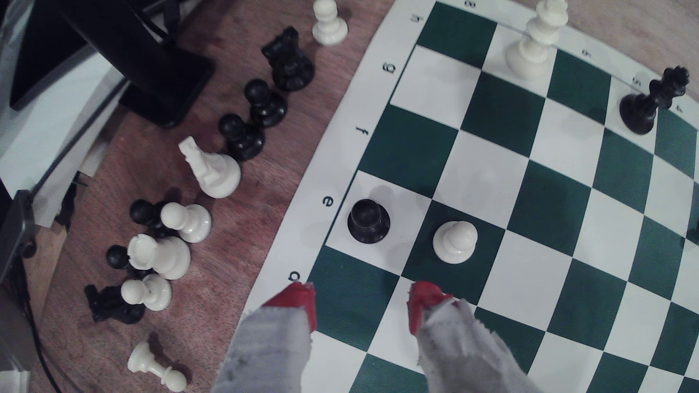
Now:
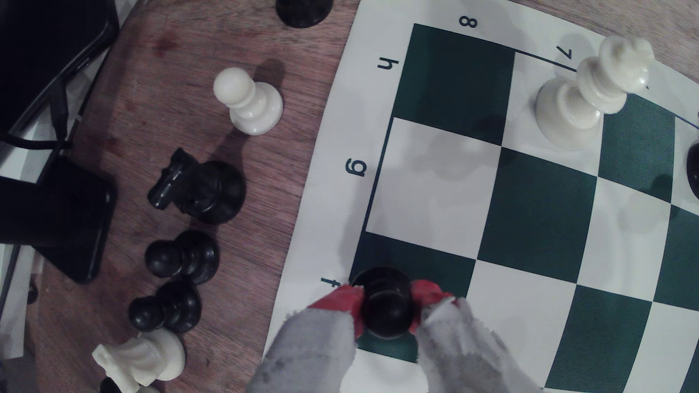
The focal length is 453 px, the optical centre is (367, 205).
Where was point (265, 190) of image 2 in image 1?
[327, 75]
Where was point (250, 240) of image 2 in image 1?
[312, 103]
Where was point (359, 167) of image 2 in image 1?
[391, 68]
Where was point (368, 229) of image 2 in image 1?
[392, 104]
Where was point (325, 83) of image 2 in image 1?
[375, 25]
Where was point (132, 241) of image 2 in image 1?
[219, 100]
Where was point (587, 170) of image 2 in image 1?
[539, 92]
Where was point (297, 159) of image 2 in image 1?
[352, 61]
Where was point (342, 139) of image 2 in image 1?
[382, 53]
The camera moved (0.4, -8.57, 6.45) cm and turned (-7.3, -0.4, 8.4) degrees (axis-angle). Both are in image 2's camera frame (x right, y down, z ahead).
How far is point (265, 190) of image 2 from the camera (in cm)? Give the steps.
Same point in image 1: (327, 75)
Lens distortion: small
With the camera's turn undone = (327, 75) rotated by (7.3, 0.4, -8.4) degrees = (305, 18)
Parallax in y = 18 − 190 = -172 px
Pixels from centre = 18 − 205 = -187 px
Depth = (focal length × move down − pixels from centre × move ahead) / parallax = (453 × (-8.57) − (-187) × 6.45) / (-172) = (-3882.21 − (-1206.15)) / (-172) = -2676.06 / (-172) = 15.6 cm
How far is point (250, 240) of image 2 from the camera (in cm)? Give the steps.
Same point in image 1: (312, 103)
Lens distortion: small
With the camera's turn undone = (312, 103) rotated by (7.3, 0.4, -8.4) degrees = (294, 50)
Parallax in y = 50 − 240 = -190 px
Pixels from centre = 50 − 205 = -155 px
Depth = (focal length × move down − pixels from centre × move ahead) / parallax = (453 × (-8.57) − (-155) × 6.45) / (-190) = (-3882.21 − (-999.75)) / (-190) = -2882.46 / (-190) = 15.2 cm
